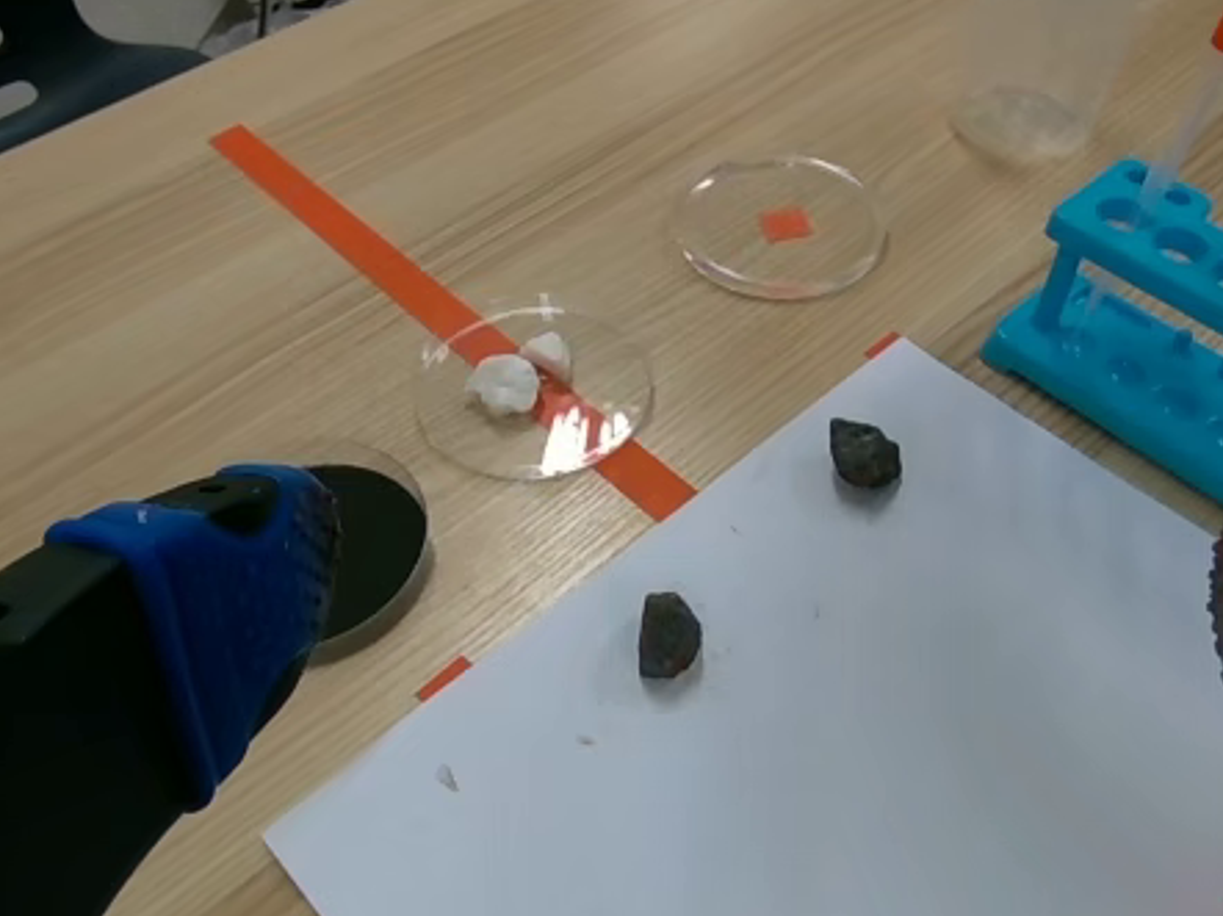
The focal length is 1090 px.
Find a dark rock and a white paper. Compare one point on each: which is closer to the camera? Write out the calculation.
Dark rock: at (670, 643), depth ≈ 33.9 cm
White paper: at (878, 886), depth ≈ 30.5 cm
Comparison: 30.5 < 33.9
Closer: white paper
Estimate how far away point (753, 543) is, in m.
0.38
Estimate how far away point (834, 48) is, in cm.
56.1
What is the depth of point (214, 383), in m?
0.42
